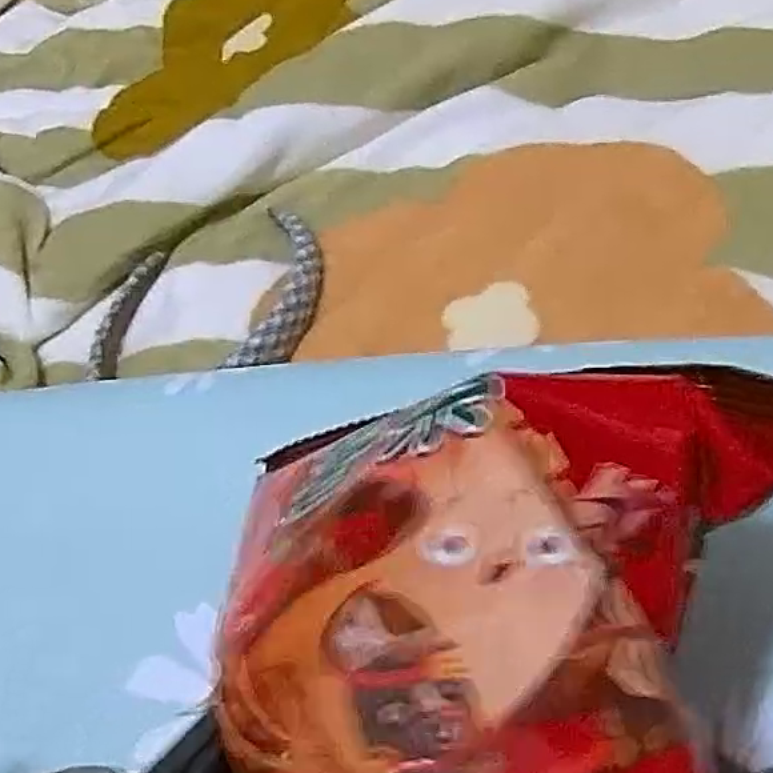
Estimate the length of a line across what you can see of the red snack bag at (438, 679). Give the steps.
True size ~ 5.3 cm
Opposite edges: (214, 664), (677, 696)
Size in pixels = sqrt((677 - 214)**2 + (696 - 664)**2) = 464 px
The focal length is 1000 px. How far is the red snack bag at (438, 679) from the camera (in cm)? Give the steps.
Distance from the camera = focal length * true size / size in pixels = 1000 * 5.3 / 464 = 11.4 cm
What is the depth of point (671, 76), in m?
0.532
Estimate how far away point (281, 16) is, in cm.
68.2
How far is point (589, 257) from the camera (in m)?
0.476
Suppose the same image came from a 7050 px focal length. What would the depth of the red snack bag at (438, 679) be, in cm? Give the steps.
Distance from the camera = focal length * true size / size in pixels = 7050 * 5.3 / 464 = 80.5 cm
